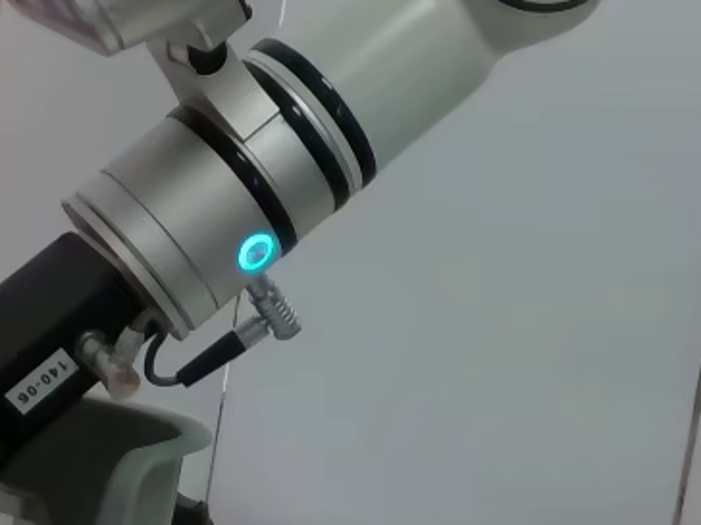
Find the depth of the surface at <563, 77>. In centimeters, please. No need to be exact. 94 cm
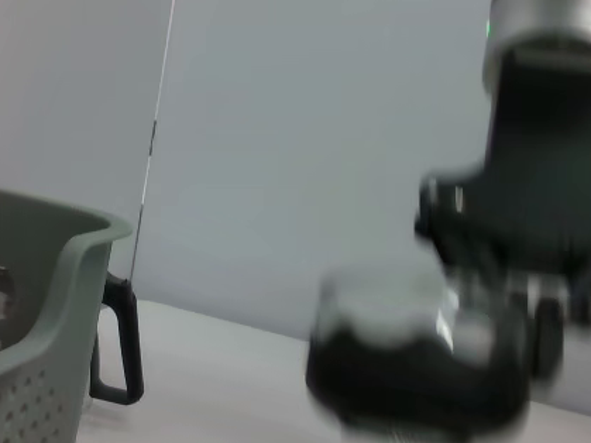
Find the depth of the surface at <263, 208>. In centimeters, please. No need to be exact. 98 cm
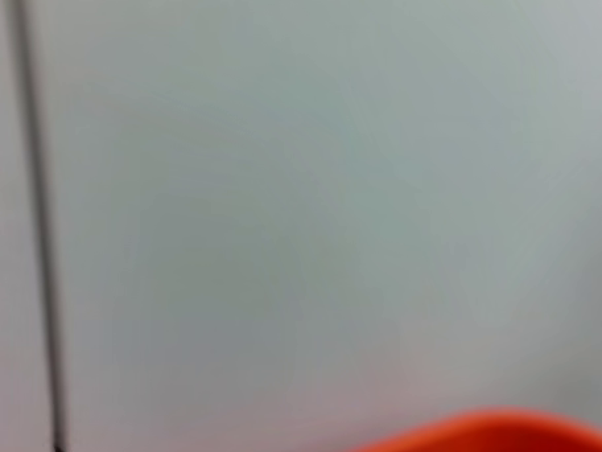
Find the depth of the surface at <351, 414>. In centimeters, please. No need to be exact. 37 cm
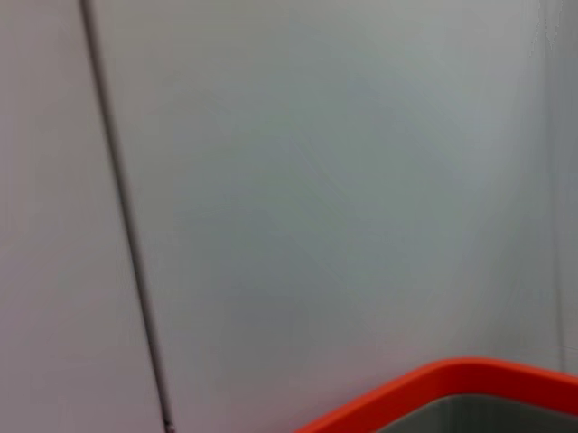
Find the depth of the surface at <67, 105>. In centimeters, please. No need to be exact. 27 cm
